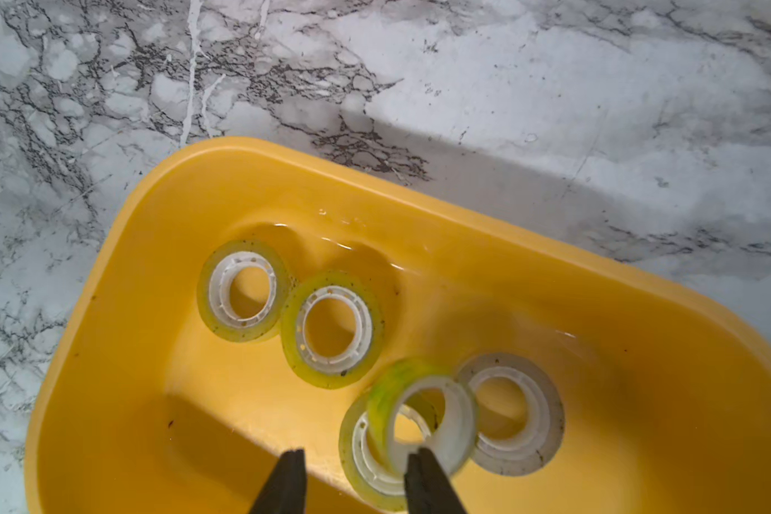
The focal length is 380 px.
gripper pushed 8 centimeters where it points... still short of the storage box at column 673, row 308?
No
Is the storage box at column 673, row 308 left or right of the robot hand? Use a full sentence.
The storage box at column 673, row 308 is positioned to the gripper's right.
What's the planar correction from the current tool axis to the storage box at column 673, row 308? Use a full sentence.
The sideways and vertical offset from the gripper's axis to the storage box at column 673, row 308 is 9.8 centimeters right and 2.4 centimeters up.
